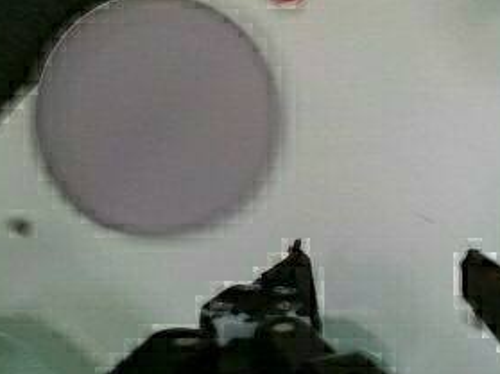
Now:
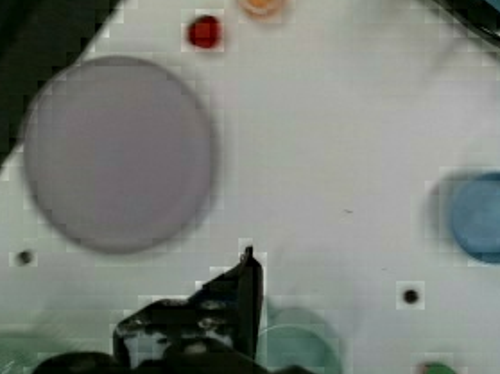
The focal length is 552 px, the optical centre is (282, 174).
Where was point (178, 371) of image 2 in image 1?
on the gripper
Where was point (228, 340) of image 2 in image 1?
on the gripper
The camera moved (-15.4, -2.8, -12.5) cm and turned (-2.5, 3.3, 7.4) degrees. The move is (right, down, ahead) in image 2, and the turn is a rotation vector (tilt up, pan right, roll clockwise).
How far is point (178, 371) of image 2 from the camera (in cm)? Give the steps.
In image 1: it moves with the camera, so can't triangulate
Depth ≈ 9.6 cm
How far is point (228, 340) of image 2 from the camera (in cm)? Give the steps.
In image 1: it moves with the camera, so can't triangulate
Depth ≈ 10.9 cm
